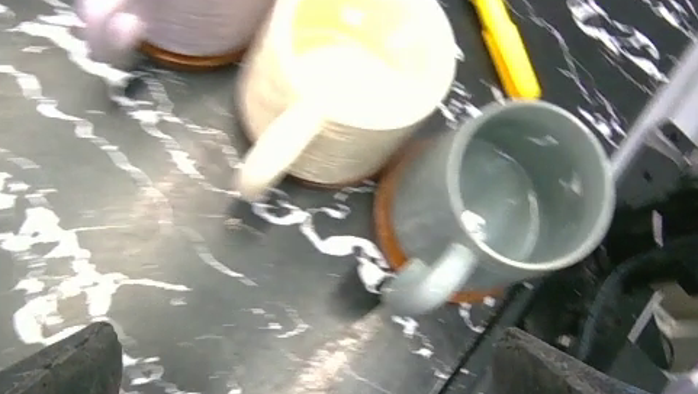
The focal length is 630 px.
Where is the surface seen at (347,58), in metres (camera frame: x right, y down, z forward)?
(-0.001, -0.075, 0.352)

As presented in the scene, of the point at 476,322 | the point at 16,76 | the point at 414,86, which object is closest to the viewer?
the point at 414,86

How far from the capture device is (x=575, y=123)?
0.338 m

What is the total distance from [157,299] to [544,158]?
0.237 metres

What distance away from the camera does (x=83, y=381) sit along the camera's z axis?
0.121 metres

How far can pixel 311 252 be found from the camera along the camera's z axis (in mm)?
385

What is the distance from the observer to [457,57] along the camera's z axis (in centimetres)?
44.6

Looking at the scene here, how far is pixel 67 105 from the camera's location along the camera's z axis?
36.2cm

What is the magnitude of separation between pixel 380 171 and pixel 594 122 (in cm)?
17.0

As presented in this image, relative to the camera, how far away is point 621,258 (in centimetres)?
42.5

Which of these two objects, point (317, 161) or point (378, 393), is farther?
point (378, 393)

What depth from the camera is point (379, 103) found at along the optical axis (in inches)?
12.70

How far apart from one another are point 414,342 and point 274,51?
19.7cm

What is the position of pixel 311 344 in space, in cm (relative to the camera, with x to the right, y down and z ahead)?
(-2.3, 8.9, 37.2)

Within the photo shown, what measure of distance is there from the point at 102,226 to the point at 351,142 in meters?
0.151

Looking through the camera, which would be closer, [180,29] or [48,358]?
[48,358]

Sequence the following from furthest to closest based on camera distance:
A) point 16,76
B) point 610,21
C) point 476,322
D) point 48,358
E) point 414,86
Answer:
point 610,21 → point 476,322 → point 16,76 → point 414,86 → point 48,358

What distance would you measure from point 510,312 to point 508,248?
5.6cm

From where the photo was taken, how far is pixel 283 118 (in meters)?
0.308

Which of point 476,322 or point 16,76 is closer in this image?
point 16,76

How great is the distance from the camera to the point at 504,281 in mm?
342

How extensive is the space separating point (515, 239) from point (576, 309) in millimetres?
79

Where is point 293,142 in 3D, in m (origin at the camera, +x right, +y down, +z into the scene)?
(-0.027, -0.025, 0.303)
